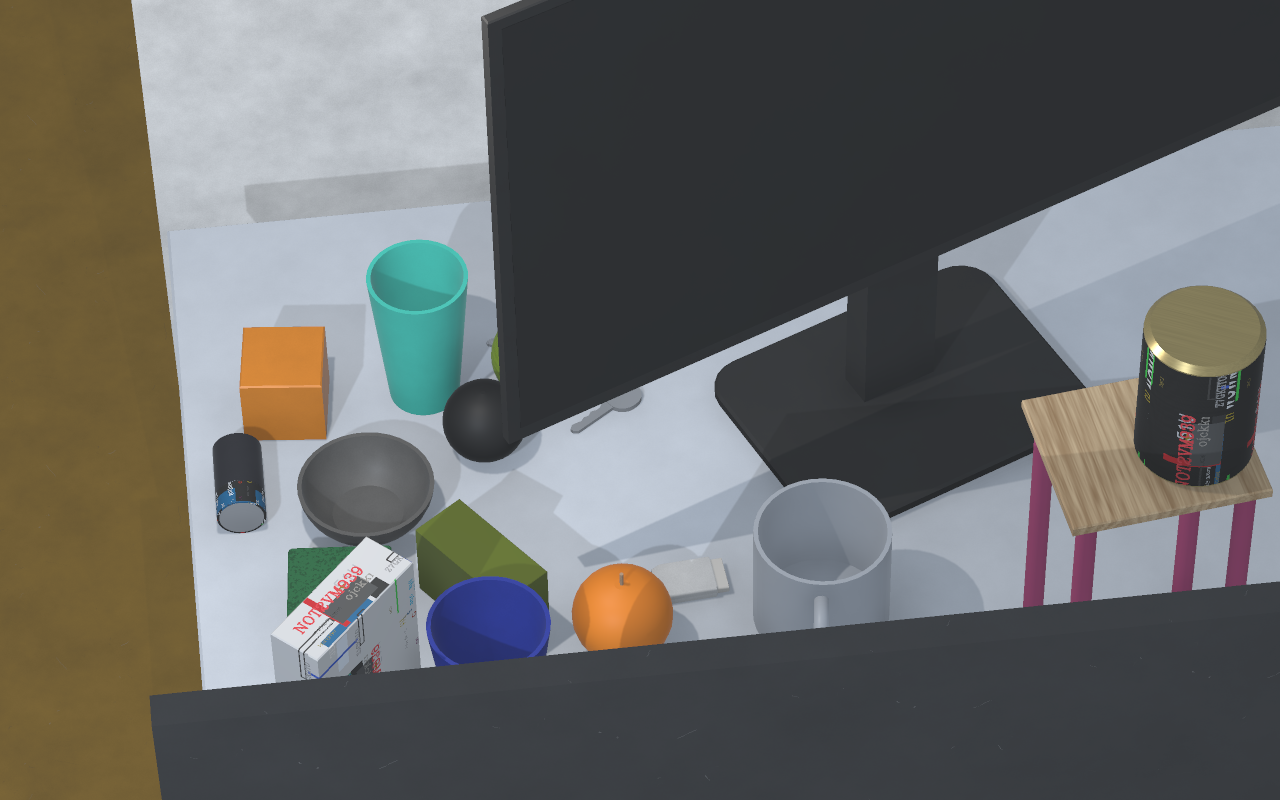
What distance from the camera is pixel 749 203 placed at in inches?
127.02

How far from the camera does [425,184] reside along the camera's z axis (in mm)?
3802

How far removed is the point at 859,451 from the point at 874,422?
28 millimetres

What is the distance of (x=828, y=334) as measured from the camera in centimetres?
349.6

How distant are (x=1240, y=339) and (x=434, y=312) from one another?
1.937ft

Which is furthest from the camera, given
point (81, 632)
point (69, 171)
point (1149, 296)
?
point (69, 171)

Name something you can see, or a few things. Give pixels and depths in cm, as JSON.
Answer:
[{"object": "key", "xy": [614, 405], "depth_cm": 346.4}, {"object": "can", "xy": [1199, 385], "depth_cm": 305.2}]

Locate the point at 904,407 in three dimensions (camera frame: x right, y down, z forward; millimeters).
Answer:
(179, 5, 3451)

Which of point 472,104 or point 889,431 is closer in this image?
point 889,431

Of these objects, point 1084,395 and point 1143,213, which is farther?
point 1143,213

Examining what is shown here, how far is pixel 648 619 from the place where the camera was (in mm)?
3281

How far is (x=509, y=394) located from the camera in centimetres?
323.1

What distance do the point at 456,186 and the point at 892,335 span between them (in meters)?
0.508

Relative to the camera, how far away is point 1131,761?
8.847 ft

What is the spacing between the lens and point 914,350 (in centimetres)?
344.4

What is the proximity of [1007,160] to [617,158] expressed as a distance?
330mm

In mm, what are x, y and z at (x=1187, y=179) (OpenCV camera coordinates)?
(387, -156, 3603)

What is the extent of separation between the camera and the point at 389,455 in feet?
11.206
